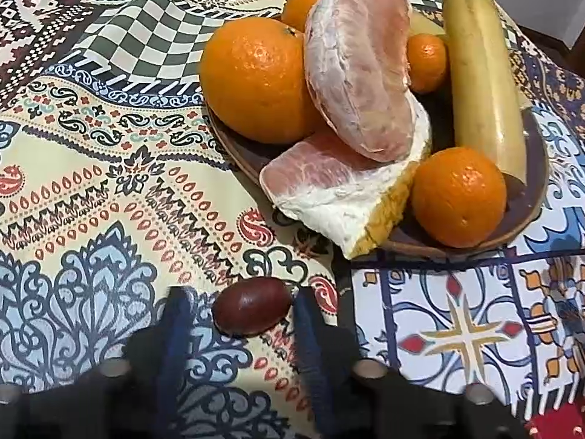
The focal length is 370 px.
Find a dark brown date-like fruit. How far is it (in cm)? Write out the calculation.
Location: (248, 306)
Edge pixels: (215, 324), (288, 287)
Apparent size = √((288 - 215)² + (324 - 287)²) = 82 px
True size ≈ 2.7 cm
Distance = focal length · true size / apparent size = 370 · 2.7 / 82 = 12.2 cm
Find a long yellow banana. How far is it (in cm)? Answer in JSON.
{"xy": [486, 109], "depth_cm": 13.1}
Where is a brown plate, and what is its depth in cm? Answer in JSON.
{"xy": [409, 241], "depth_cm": 12.9}
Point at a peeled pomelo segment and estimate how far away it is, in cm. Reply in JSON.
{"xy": [356, 41], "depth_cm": 12.0}
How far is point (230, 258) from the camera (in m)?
0.140
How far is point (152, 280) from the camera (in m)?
0.129
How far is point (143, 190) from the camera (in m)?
0.148
